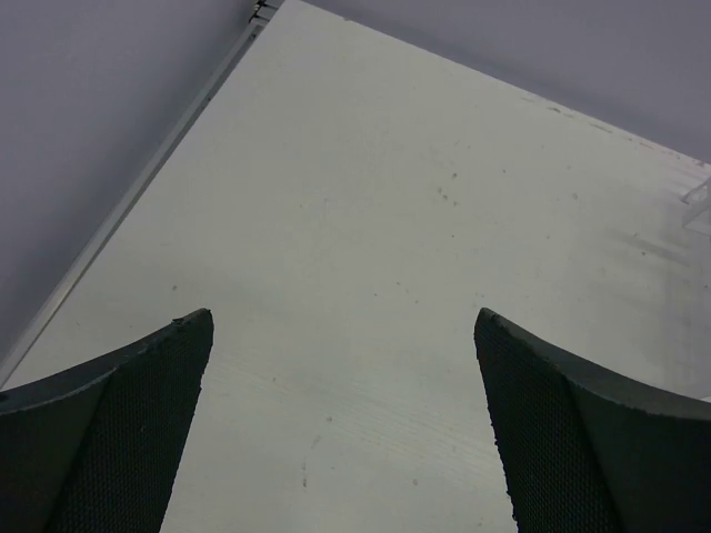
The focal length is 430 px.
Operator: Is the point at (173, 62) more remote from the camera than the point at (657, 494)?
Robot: Yes.
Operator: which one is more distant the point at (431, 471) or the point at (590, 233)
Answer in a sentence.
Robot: Depth comparison of the point at (431, 471) and the point at (590, 233): the farther is the point at (590, 233).
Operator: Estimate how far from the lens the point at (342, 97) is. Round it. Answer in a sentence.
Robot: The camera is separated from the point at (342, 97) by 56cm.
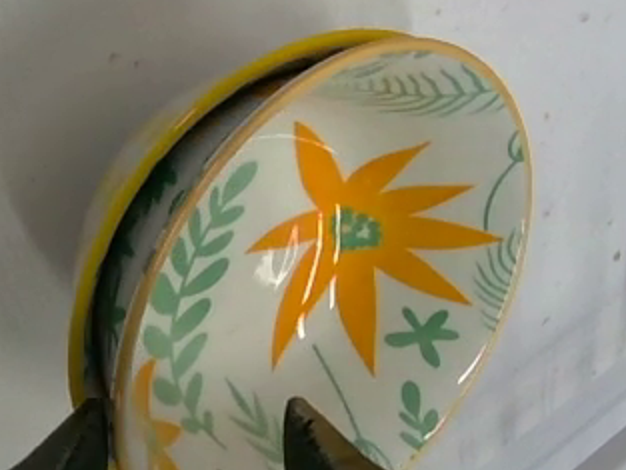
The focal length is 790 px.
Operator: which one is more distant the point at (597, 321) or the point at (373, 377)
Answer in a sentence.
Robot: Depth comparison of the point at (597, 321) and the point at (373, 377): the farther is the point at (597, 321).
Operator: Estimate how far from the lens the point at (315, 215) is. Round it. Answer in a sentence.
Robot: The camera is separated from the point at (315, 215) by 21cm.
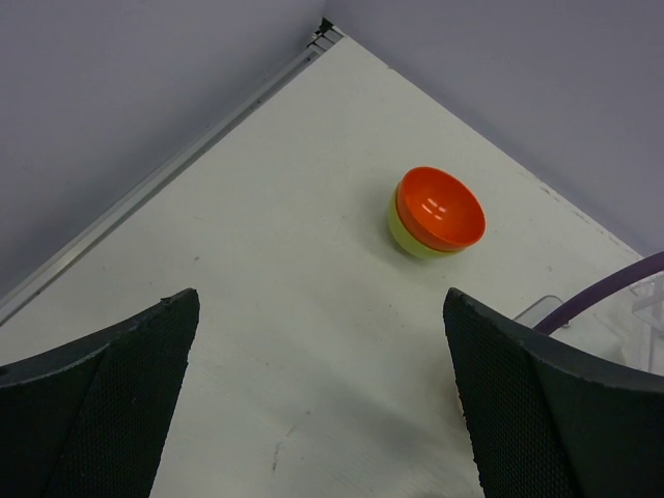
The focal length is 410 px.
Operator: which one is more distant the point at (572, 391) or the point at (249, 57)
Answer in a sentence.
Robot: Depth comparison of the point at (572, 391) and the point at (249, 57): the farther is the point at (249, 57).
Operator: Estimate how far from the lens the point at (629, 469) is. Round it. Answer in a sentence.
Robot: The camera is separated from the point at (629, 469) by 6cm.
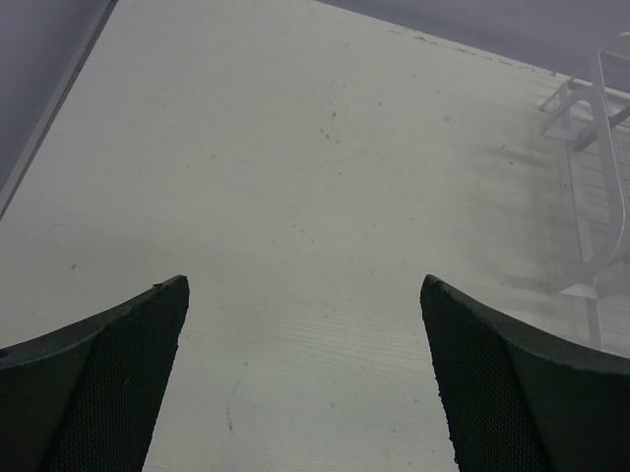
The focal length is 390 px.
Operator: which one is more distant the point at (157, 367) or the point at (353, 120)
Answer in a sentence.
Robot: Depth comparison of the point at (157, 367) and the point at (353, 120): the farther is the point at (353, 120).
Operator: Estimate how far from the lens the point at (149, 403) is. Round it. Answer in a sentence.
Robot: The camera is separated from the point at (149, 403) by 12cm.
